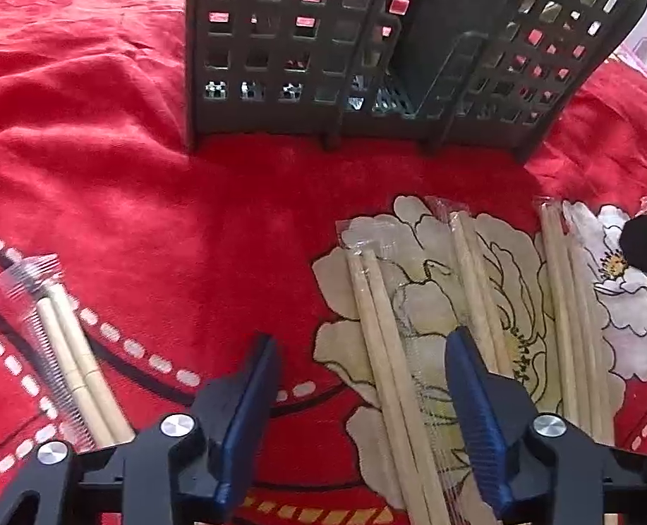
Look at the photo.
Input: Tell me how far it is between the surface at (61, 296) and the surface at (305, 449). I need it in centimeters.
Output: 8.7 cm
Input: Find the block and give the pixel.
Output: The camera can't see the block from here.
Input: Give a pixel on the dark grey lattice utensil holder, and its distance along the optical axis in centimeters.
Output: (358, 4), 12.5 cm
